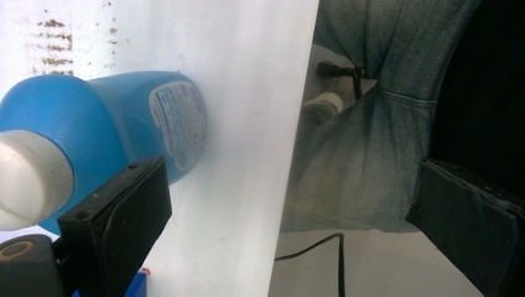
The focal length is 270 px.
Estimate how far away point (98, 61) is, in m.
0.25
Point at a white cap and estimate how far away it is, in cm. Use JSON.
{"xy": [29, 178], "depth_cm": 8.3}
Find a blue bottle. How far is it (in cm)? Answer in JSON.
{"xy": [143, 118], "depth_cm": 12.5}
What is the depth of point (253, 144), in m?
0.27
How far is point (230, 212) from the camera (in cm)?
29.1
